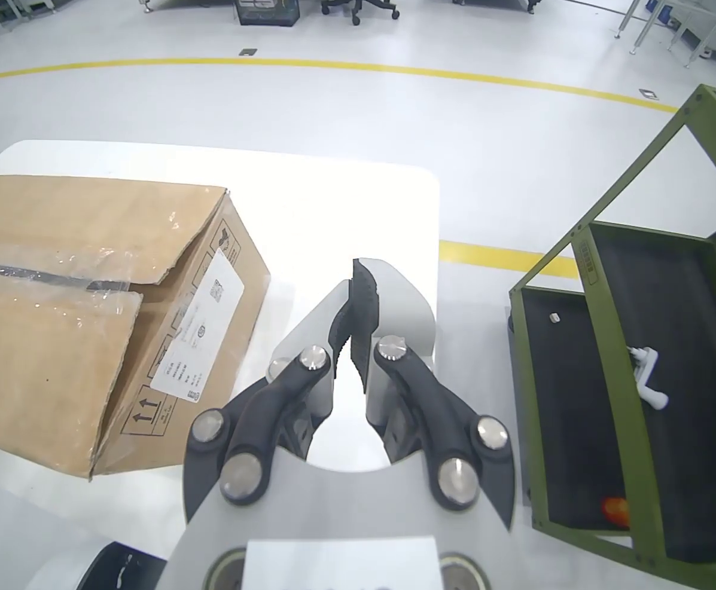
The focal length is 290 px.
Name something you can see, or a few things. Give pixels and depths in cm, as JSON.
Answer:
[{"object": "green metal cart", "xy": [609, 360], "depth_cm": 52.6}]

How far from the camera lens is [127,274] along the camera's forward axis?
0.221 meters

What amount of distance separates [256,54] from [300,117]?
875 millimetres

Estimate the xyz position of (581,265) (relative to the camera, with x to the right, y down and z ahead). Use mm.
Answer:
(506, -66, 634)

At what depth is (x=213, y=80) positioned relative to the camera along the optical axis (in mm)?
1750

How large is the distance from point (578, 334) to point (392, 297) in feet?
3.390

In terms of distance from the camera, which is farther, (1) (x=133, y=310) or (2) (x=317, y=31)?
(2) (x=317, y=31)

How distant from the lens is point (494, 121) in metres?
1.557

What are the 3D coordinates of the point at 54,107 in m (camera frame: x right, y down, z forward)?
(-2.048, -1.262, 1.678)

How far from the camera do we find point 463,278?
1105mm

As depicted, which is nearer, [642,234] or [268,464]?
[268,464]

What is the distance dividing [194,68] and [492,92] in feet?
6.573

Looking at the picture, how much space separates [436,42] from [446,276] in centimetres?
202.7

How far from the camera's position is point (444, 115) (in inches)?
61.98

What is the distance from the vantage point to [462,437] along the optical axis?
67 mm

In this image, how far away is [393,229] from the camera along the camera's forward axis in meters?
0.446

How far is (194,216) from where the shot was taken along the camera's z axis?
248 millimetres

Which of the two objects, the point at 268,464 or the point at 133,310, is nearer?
the point at 268,464
